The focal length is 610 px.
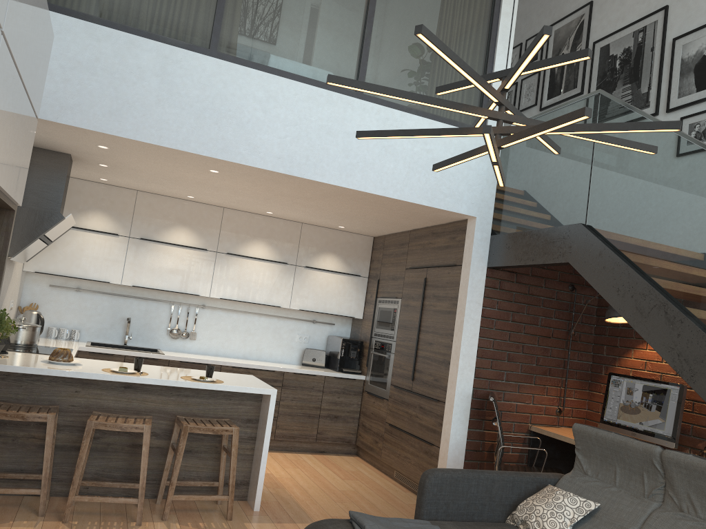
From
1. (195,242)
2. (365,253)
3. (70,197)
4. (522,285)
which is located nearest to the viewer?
(522,285)

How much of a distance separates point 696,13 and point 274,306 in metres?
4.67

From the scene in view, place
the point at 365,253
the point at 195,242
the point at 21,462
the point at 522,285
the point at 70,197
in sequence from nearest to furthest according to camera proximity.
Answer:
the point at 21,462
the point at 522,285
the point at 70,197
the point at 195,242
the point at 365,253

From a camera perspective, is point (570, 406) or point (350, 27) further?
point (570, 406)

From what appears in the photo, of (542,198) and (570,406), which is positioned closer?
(542,198)

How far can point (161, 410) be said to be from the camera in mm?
4285

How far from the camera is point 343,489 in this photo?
16.9 feet

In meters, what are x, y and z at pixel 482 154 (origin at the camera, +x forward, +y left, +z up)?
(2.13, -0.45, 0.38)

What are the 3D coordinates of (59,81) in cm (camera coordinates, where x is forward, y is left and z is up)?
(391, 188, 117)

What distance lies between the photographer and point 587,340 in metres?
5.44

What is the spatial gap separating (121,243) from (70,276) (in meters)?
0.55

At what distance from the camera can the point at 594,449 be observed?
139 inches

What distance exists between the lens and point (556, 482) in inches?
144

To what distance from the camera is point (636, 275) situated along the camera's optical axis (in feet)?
11.9

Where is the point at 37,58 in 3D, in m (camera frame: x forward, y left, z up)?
(2.40, 1.24, 0.81)

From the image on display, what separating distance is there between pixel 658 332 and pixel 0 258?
3.33 m

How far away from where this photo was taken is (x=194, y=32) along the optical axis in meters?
4.29

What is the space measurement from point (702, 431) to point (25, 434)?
183 inches

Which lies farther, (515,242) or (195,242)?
(195,242)

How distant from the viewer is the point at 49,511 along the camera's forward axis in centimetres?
375

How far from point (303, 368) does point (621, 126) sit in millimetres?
5062

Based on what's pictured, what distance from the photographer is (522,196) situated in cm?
486

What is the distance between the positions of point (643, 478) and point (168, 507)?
2.80 meters
